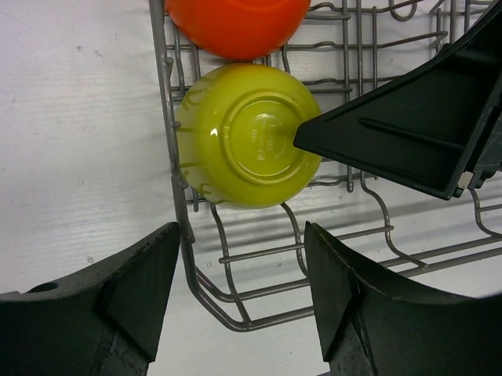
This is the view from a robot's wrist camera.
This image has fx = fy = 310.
1. Would the hand remain short of the yellow-green bowl at [241, 113] following a 3.8 centimetres forward move along its axis?
A. No
B. Yes
B
2. How far are the tips of the gripper jaws from the orange bowl at [234, 29]?
A. 2.7 centimetres
B. 8.1 centimetres
C. 4.7 centimetres
D. 13.8 centimetres
D
